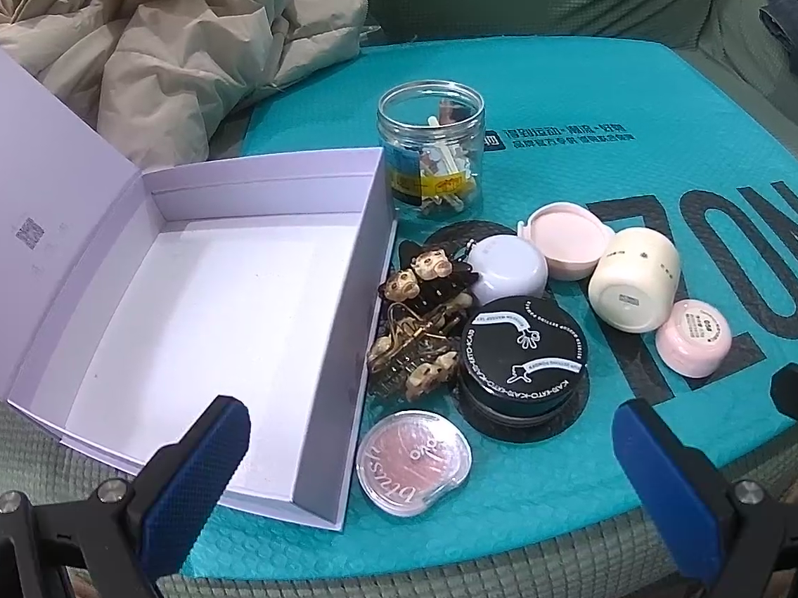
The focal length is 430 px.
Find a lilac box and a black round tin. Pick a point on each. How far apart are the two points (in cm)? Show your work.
Lilac box: at (104, 296), depth ≈ 27.2 cm
Black round tin: at (522, 347), depth ≈ 22.1 cm
Difference across the image ≈ 31.4 cm
Depth difference = 27.2 - 22.1 = 5.1 cm
Straight-line distance = √(difference across the image² + depth difference²) = √(31.4² + 5.1²) = 31.8 cm
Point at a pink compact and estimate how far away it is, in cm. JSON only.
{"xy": [413, 455], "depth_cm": 20.6}
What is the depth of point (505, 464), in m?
0.21
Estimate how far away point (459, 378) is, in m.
0.23
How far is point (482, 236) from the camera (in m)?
0.32
